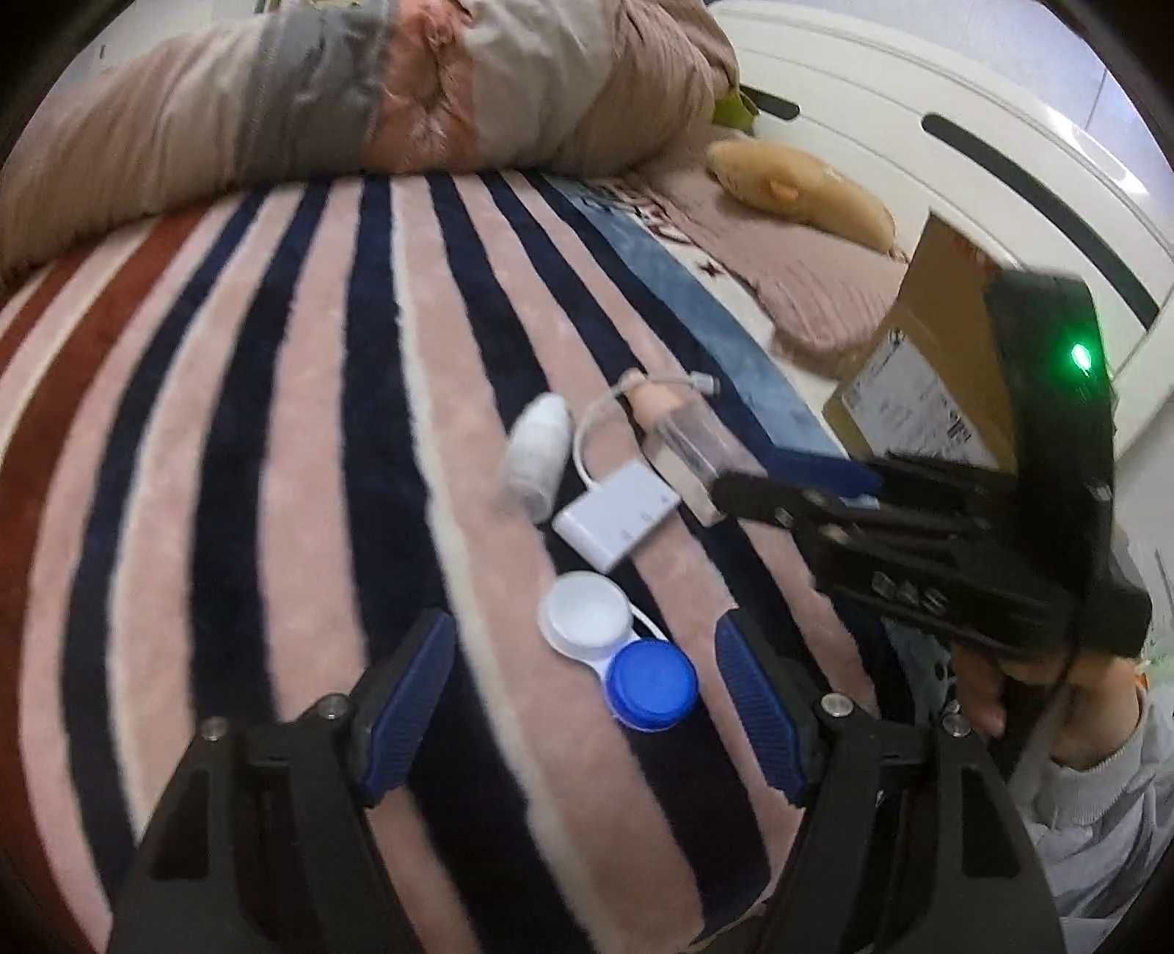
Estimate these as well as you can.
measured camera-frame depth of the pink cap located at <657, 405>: 22cm
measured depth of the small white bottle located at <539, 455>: 18cm
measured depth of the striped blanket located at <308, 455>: 16cm
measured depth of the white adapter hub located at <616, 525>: 17cm
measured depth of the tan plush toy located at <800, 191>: 37cm
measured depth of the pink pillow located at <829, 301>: 32cm
